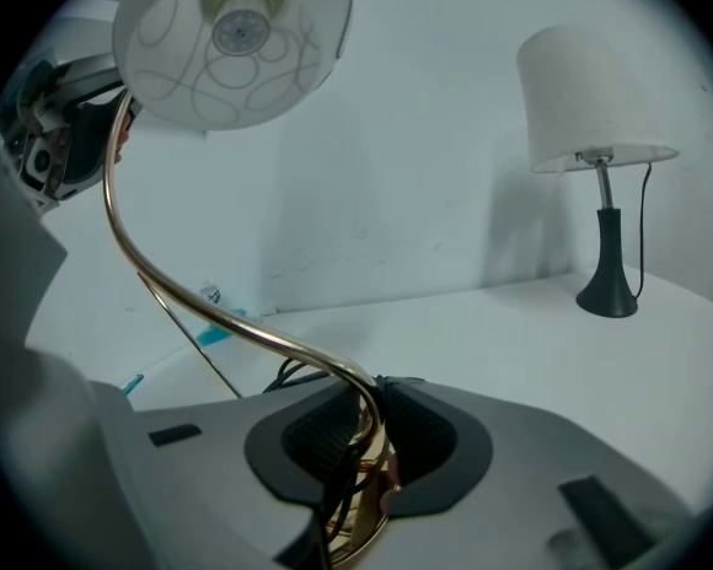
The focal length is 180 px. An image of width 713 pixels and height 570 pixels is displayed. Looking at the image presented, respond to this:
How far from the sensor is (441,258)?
365 millimetres

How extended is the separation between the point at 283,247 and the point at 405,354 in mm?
450

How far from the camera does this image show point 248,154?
47.7 centimetres

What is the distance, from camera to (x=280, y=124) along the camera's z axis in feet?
1.34

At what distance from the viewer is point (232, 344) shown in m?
0.42

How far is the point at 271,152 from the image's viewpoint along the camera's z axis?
1.461 ft

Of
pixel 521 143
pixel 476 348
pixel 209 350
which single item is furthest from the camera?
pixel 209 350

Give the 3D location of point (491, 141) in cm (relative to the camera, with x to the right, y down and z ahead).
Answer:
(25.7, -28.3, 25.4)

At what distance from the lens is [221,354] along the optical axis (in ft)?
1.22

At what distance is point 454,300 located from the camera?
0.33m

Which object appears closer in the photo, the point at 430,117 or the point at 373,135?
the point at 430,117

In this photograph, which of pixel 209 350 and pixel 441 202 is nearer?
pixel 441 202

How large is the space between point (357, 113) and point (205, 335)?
0.73 metres

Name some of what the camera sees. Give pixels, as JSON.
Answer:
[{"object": "curved gold stem", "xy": [204, 313]}]

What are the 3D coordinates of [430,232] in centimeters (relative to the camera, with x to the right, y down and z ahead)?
(15.4, -11.0, 35.9)

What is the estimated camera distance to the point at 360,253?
1.422 ft

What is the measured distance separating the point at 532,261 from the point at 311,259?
0.53 metres

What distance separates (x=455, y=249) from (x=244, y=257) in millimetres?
654
